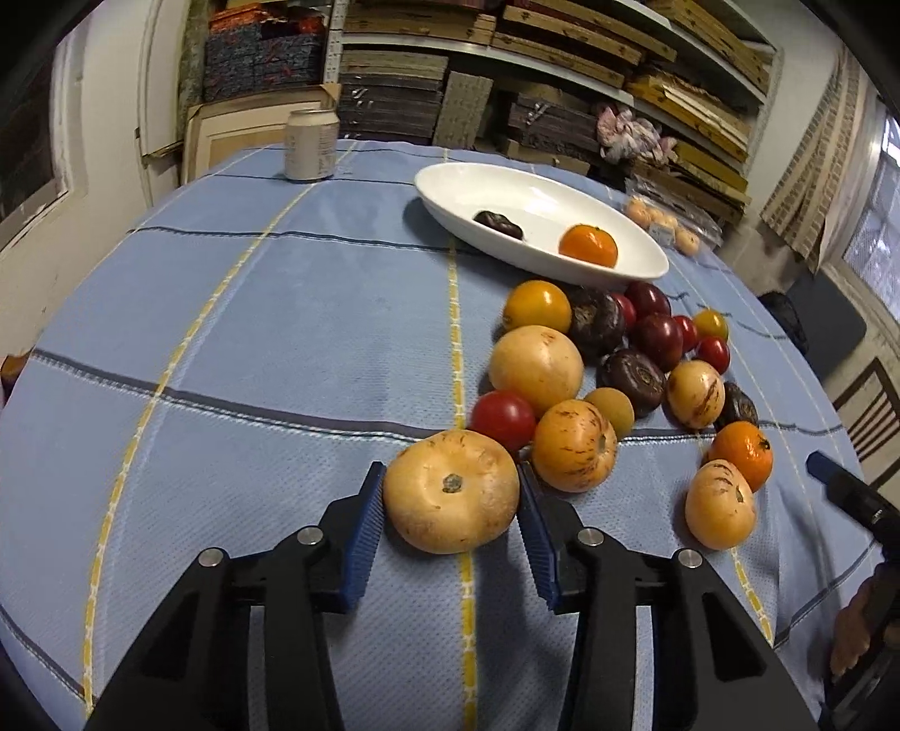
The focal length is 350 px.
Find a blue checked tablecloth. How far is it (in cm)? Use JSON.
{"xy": [253, 337], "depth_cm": 16.7}
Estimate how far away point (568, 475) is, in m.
0.124
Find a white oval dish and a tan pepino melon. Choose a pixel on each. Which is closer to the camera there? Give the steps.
White oval dish: pixel (540, 222), depth ≈ 34.0 cm
Tan pepino melon: pixel (451, 497), depth ≈ 9.9 cm
Comparison: 9.9 < 34.0
Closer to the camera: tan pepino melon
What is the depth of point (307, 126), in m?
0.279
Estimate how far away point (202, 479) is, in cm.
11.3
